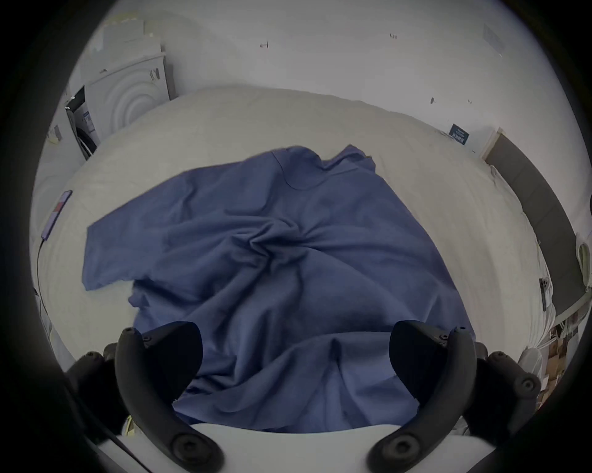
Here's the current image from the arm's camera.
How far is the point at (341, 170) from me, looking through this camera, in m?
0.234
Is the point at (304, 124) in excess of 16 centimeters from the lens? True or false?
True
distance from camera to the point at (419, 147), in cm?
41.4
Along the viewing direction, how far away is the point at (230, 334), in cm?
12.8
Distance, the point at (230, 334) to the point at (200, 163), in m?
0.255
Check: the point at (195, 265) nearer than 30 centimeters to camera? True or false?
True
